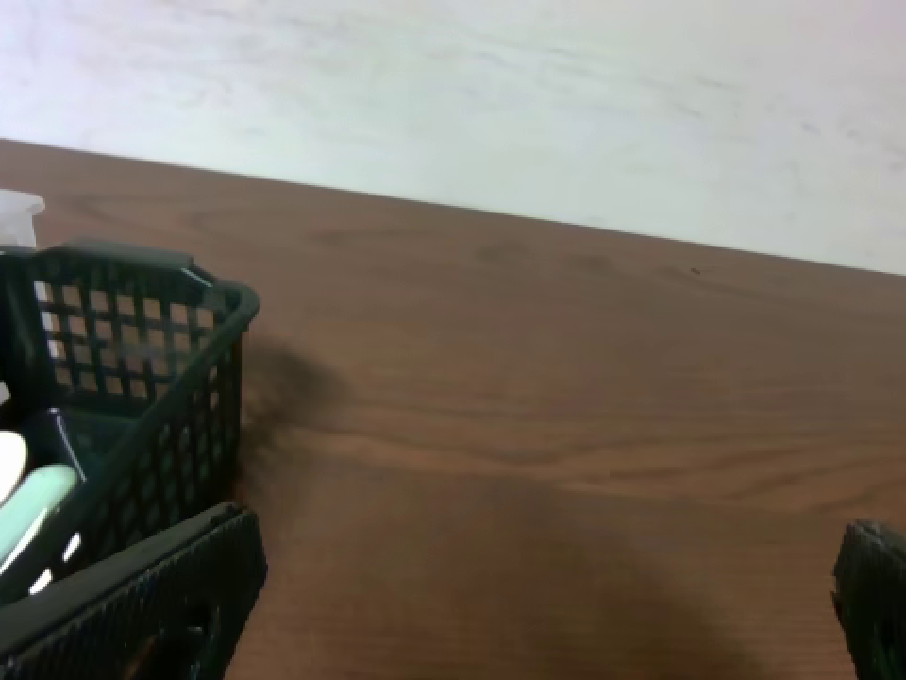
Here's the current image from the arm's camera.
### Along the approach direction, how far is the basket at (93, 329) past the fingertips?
0.187 m.

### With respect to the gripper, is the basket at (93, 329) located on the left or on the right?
Left.

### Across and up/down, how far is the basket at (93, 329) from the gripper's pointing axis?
Left: 0.213 m, down: 0.044 m.

